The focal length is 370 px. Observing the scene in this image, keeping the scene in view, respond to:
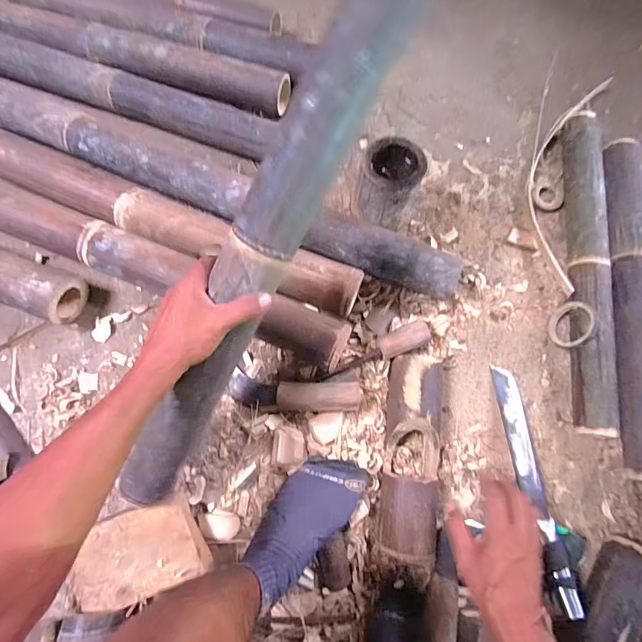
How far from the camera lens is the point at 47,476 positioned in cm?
28.8

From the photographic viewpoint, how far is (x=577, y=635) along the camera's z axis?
46.0 cm

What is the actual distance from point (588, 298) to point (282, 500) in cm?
57.2

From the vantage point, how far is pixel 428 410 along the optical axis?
55.0 centimetres

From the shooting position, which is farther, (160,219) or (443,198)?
(443,198)

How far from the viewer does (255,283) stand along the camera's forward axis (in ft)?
1.29

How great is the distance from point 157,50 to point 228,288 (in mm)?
590

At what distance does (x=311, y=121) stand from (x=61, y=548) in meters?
0.41

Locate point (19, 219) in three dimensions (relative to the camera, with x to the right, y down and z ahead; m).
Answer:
(-0.498, -0.168, 0.615)

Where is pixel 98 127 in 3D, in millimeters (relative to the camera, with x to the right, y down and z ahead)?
(-375, -325, 628)

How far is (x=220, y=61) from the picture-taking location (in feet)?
2.22

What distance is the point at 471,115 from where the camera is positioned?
2.458ft

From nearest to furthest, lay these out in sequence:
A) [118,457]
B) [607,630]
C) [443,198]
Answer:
[118,457], [607,630], [443,198]

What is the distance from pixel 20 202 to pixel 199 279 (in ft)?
1.49

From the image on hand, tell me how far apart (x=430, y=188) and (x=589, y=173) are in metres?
0.27

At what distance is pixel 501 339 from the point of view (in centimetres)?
63.2

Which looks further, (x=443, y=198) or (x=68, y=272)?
(x=443, y=198)

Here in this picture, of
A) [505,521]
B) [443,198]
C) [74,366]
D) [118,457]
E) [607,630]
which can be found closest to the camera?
[118,457]

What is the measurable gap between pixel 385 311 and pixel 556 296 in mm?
299

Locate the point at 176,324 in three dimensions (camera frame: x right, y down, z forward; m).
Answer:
(-0.146, 0.003, 0.379)

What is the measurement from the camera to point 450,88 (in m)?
0.77

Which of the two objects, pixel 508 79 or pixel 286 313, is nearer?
pixel 286 313

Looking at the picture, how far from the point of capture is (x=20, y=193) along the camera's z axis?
619 mm
